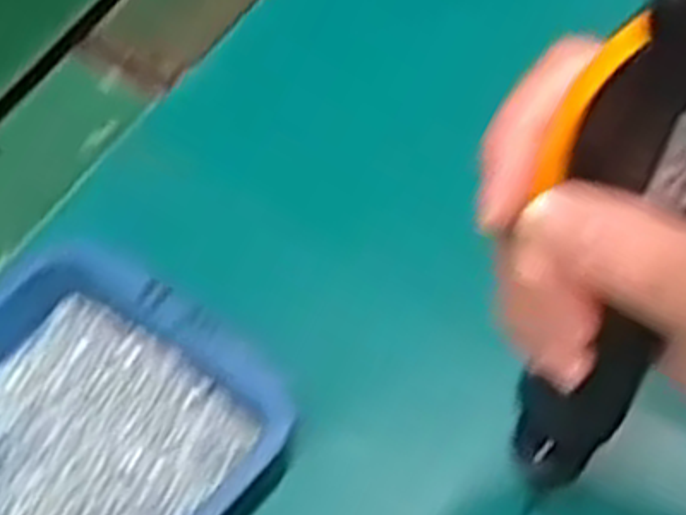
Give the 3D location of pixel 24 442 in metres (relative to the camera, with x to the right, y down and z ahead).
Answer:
(-0.109, 0.064, 0.470)

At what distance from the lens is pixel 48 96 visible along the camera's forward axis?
548 millimetres

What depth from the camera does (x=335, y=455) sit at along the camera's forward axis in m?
0.474

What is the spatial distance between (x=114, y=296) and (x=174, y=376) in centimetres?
3.7

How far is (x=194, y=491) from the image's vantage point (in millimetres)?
451

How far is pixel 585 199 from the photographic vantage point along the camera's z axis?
11.36 inches

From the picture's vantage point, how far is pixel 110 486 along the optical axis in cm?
45.6

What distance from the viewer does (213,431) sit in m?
0.464

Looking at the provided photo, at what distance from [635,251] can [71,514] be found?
242mm

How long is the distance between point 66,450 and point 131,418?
2.4 cm

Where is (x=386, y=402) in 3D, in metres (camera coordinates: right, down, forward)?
(0.016, 0.053, 0.491)

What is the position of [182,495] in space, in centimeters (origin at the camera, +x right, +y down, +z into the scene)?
(-5.3, 7.9, 45.0)

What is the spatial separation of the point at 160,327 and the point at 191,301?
14 mm

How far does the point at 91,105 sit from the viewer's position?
1.810 ft

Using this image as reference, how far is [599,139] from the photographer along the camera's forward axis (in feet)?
1.050

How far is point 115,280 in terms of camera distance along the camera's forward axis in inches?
19.11

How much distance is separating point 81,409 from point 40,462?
2.3 centimetres

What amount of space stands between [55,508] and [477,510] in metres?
0.143
